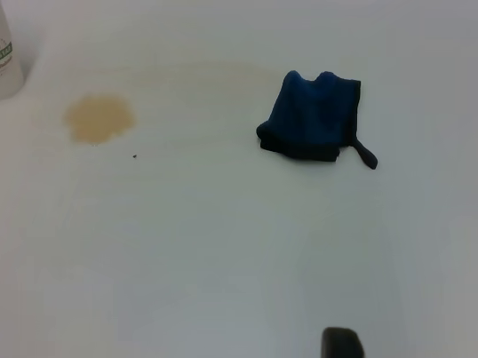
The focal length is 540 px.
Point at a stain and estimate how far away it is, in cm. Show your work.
Location: (99, 117)
Endpoints: (70, 131), (127, 103)
Size in the image = sqrt((127 - 70)^2 + (131 - 103)^2) = 64 px
Real size: about 7.3 cm
Depth = focal length * real size / size in the image = 540 * 7.3 / 64 = 61.6 cm
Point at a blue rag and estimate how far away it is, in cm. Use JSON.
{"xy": [312, 122], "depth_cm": 60.4}
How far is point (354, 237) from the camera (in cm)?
53.9
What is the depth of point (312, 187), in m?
0.572
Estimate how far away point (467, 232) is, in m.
0.541
